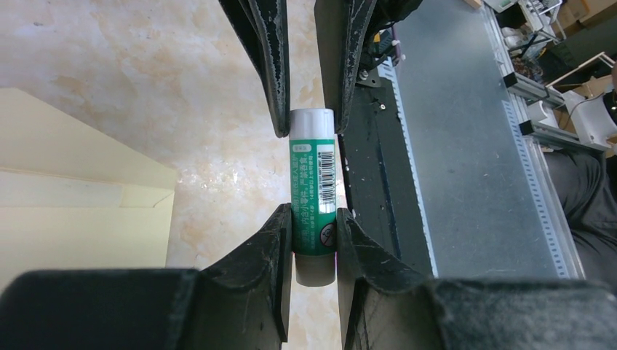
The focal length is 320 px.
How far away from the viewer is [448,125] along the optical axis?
544 mm

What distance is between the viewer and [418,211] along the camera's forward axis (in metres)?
0.430

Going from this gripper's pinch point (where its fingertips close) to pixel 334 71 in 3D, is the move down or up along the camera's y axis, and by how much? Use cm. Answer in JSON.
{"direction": "up", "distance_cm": 6.1}

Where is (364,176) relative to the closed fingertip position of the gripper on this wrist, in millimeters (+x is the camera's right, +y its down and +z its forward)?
(66, -18, 256)

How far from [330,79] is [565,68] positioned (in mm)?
4371

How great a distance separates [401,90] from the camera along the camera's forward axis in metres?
0.507

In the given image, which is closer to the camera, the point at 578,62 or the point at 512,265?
the point at 512,265

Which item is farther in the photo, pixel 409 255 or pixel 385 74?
pixel 385 74

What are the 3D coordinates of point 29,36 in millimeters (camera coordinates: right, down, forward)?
(-233, -114, 255)

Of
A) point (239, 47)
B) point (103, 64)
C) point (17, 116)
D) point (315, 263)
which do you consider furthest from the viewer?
point (239, 47)

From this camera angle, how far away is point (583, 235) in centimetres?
74.8

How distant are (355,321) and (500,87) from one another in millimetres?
796

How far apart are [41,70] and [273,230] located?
27.2 centimetres

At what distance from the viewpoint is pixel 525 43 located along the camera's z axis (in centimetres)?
248.8

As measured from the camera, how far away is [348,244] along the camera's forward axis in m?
0.097

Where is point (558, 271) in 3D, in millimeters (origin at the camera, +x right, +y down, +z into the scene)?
(463, 182, 587)

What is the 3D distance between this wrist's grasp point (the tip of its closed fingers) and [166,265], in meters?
0.170

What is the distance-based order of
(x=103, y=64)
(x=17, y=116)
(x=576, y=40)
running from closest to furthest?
(x=17, y=116) → (x=103, y=64) → (x=576, y=40)

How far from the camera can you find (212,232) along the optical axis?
11.16 inches

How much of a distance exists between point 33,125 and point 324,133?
233 millimetres

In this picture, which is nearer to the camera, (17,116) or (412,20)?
(17,116)

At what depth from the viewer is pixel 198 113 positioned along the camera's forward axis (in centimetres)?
31.3

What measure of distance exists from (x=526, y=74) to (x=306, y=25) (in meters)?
3.047

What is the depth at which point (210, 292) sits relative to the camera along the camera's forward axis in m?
0.041

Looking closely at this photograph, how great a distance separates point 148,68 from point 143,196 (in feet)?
0.417

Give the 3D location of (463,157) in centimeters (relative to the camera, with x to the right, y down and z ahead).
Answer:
(25.6, -3.1, 53.6)

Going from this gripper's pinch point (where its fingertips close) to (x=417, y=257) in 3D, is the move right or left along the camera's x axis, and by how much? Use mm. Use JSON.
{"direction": "right", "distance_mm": 132}
